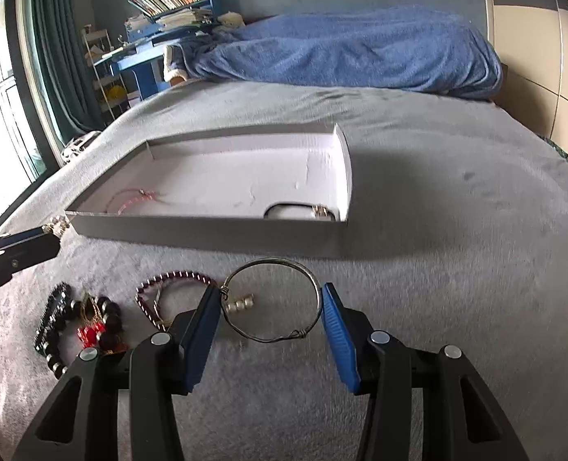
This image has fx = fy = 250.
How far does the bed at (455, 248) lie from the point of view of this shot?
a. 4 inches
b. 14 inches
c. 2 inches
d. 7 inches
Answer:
d.
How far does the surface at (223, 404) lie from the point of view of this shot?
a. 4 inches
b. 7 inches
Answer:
a.
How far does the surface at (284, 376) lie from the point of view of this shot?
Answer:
5 inches
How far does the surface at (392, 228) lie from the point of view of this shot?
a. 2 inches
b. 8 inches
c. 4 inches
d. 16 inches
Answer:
b.
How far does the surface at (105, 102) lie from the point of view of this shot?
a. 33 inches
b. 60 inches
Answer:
b.
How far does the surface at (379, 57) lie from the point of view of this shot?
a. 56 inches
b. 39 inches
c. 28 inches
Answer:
c.
